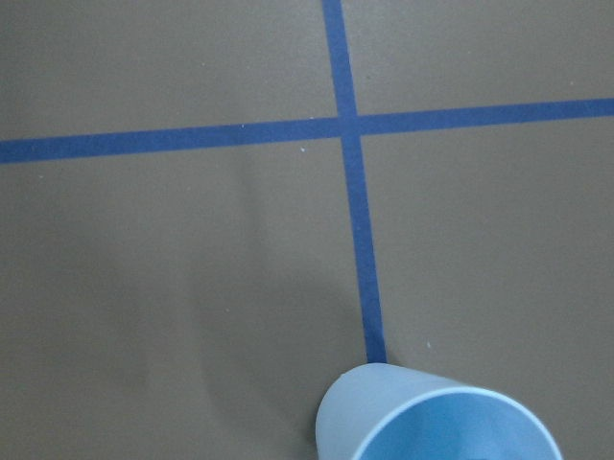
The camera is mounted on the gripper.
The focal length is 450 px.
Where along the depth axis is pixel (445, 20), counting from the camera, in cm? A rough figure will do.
Maybe 23 centimetres.
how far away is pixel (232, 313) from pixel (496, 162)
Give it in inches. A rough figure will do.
6 inches
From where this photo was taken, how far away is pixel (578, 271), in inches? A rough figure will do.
Depth: 9 inches.
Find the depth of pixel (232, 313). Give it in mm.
Close to 206 millimetres.
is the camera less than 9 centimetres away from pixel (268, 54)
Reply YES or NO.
NO
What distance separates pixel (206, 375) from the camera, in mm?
Approximately 203 millimetres.
